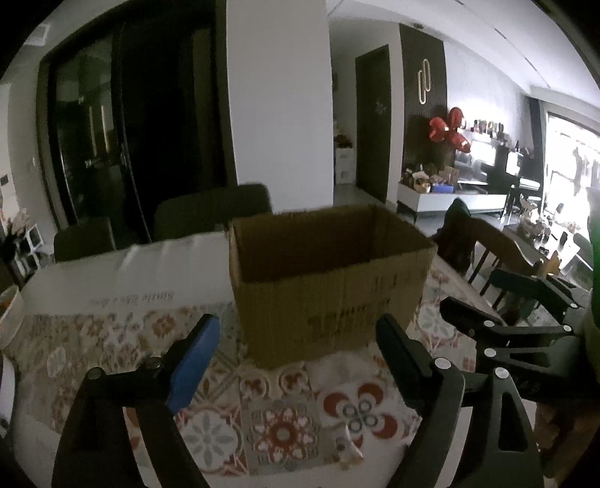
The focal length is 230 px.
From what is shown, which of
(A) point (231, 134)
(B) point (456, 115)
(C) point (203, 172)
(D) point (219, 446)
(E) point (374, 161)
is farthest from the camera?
(E) point (374, 161)

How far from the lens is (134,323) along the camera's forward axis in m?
0.336

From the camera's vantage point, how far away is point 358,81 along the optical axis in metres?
2.563

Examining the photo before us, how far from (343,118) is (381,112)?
42.59 inches

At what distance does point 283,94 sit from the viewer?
1.062 metres

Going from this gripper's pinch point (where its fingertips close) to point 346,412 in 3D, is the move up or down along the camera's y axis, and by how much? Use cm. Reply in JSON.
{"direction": "down", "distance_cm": 14.8}

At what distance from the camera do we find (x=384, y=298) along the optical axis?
9.73 inches

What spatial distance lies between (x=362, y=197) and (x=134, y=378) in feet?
10.534

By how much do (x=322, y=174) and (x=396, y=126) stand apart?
151.4cm

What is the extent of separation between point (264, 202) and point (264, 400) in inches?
21.21

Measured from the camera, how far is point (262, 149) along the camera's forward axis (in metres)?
1.208

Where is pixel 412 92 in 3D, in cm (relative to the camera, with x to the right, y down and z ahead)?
(121.0, -170.2, 175.0)

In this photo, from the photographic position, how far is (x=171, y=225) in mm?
610

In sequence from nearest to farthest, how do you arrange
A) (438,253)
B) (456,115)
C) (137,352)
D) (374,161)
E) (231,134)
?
(137,352) → (438,253) → (231,134) → (456,115) → (374,161)

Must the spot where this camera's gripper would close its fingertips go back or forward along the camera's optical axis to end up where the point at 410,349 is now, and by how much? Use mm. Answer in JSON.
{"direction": "back", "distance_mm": 52}

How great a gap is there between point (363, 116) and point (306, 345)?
337.9 centimetres

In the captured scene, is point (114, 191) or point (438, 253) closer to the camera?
point (438, 253)

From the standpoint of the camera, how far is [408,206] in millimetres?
2200

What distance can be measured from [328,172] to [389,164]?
1.507 m

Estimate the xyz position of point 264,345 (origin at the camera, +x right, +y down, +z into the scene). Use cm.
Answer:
(-3.7, 10.1, 24.3)

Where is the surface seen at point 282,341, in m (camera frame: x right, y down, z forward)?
(-0.016, 0.095, 0.245)

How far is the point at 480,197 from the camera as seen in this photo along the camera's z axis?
7.132ft

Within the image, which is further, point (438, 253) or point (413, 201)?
point (413, 201)

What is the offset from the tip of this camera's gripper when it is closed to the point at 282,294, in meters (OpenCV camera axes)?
(-0.013, 0.001, 0.074)

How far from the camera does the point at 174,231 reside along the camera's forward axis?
0.615m

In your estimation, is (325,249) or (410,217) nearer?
(325,249)

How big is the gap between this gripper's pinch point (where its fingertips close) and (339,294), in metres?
0.102
